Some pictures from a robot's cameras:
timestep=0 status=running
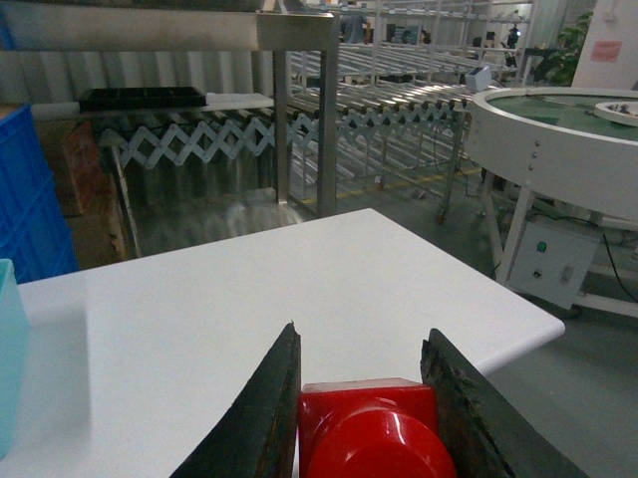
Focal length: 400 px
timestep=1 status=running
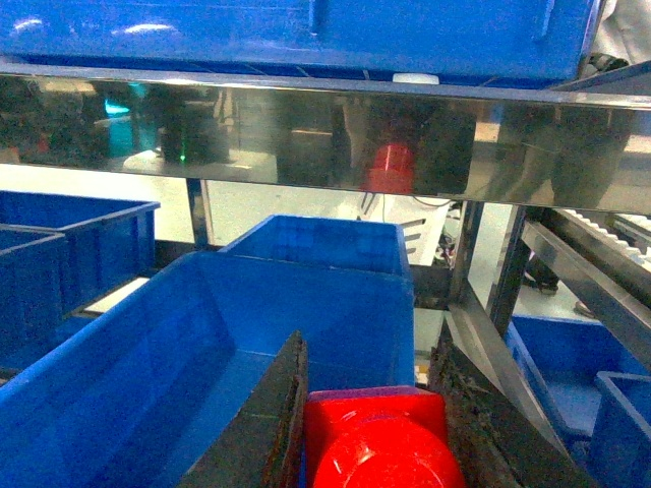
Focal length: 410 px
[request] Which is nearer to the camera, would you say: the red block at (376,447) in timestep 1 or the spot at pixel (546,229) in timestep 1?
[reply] The red block at (376,447) in timestep 1 is closer.
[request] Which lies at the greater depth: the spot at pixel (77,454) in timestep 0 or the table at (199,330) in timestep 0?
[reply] Probably the table at (199,330) in timestep 0.
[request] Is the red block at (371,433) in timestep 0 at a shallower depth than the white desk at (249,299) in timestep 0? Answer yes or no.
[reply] Yes.
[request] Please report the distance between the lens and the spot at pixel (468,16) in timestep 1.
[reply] Close to 7.4 in.
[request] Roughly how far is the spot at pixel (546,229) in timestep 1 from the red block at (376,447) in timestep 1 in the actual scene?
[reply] approx 33.1 in
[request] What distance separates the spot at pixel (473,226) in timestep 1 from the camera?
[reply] That's 35.1 in.
